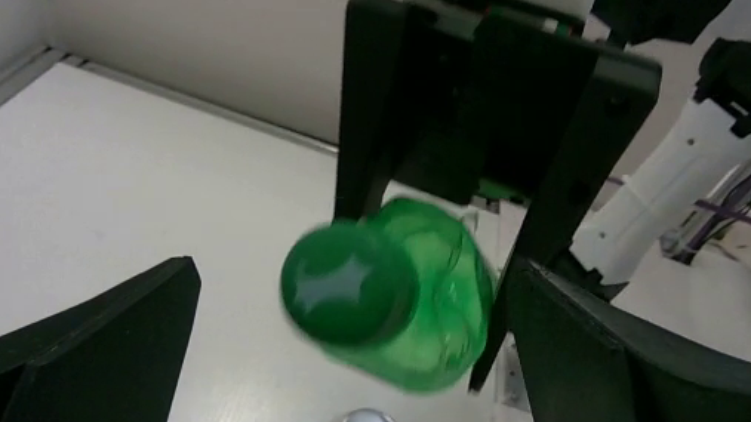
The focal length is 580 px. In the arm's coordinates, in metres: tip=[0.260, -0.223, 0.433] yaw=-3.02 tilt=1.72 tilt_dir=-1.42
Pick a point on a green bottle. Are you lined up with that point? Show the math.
Green bottle: at (359, 301)
Where the gripper would land if it went straight down: below the image
Offset right in the image ≈ 0.005 m
Offset up in the image ≈ 0.001 m
Image right, in the arm's axes = (cos(yaw), sin(yaw)) = (cos(-3.02), sin(-3.02)) = (-0.993, -0.121)
Image up, in the arm's axes = (-sin(yaw), cos(yaw)) = (0.121, -0.993)
Move = offset right × image right + offset up × image up = 0.005 × (-0.993, -0.121) + 0.001 × (0.121, -0.993) = (-0.005, -0.002) m
New position = tip + move = (0.260, -0.223) + (-0.005, -0.002) = (0.255, -0.225) m
Length of the move = √((-0.005)² + (-0.002)²) = 0.005 m
Lined up (within 0.02 m)? 0.005 < 0.02, so yes
